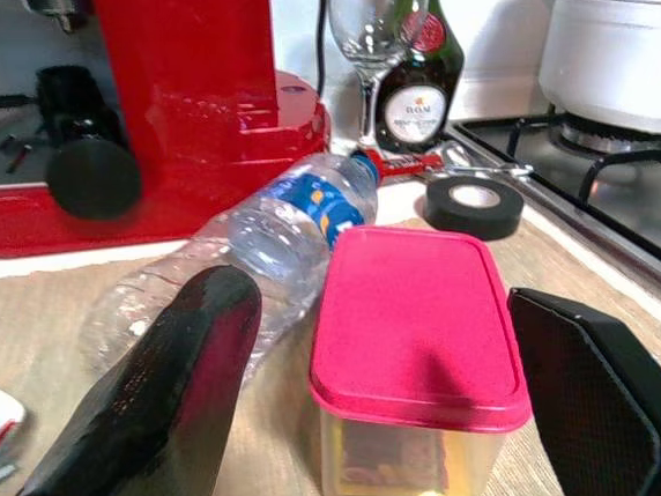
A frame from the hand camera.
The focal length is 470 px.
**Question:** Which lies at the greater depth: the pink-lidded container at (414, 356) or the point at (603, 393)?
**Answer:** the pink-lidded container at (414, 356)

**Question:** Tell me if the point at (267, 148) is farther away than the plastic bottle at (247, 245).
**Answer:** yes

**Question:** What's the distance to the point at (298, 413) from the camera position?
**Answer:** around 20.5 centimeters

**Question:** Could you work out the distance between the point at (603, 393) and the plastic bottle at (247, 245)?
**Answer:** around 17.2 centimeters

